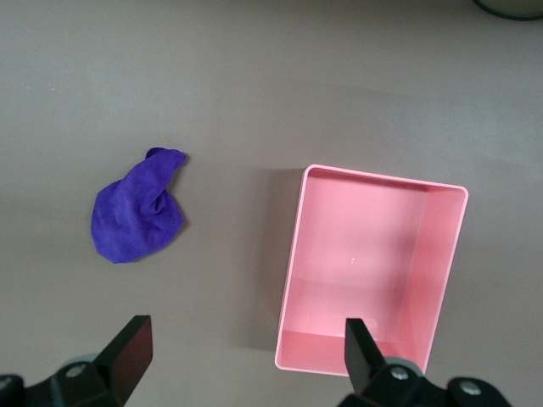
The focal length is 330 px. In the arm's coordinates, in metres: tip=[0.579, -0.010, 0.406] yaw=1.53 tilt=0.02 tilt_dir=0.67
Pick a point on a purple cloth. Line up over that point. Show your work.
Purple cloth: at (137, 218)
Where the gripper would land: (261, 208)
Offset right in the image ≈ -0.201 m
Offset up in the image ≈ -0.009 m
Image right, in the arm's axes = (cos(yaw), sin(yaw)) = (cos(1.53), sin(1.53)) = (0.041, 0.999)
Image up, in the arm's axes = (-sin(yaw), cos(yaw)) = (-0.999, 0.041)
Move = offset right × image right + offset up × image up = -0.201 × (0.041, 0.999) + (-0.009) × (-0.999, 0.041) = (0.001, -0.201) m
Target = tip + move = (0.579, -0.010) + (0.001, -0.201) = (0.580, -0.211) m
Length of the move = √(0.001² + (-0.201)²) = 0.201 m
Lined up to begin with (within 0.02 m)? 0.201 ≥ 0.02, so no
